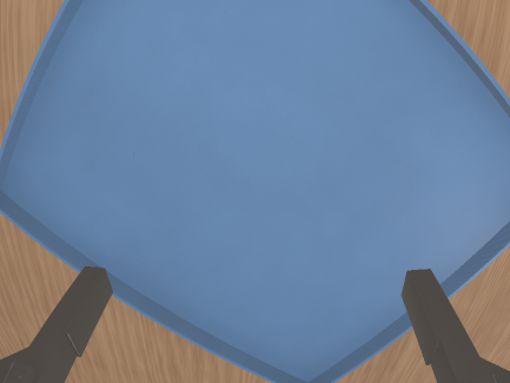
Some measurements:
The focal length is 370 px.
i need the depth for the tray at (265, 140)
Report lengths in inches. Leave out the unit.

6.5

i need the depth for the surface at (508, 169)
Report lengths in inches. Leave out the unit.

6.8

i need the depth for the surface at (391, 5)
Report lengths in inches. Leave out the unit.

5.4

